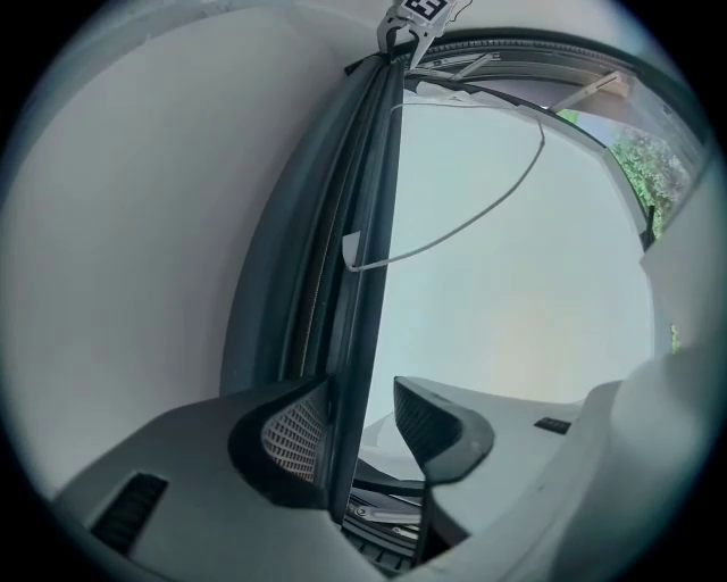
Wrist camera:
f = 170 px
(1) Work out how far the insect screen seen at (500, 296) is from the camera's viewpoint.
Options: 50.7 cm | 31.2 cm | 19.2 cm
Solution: 19.2 cm
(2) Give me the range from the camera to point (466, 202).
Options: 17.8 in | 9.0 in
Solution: 9.0 in
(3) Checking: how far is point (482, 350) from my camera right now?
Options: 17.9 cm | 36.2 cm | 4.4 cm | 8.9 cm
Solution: 17.9 cm
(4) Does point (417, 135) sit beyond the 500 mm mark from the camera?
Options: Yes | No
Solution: No
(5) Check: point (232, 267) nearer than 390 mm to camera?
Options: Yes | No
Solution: Yes
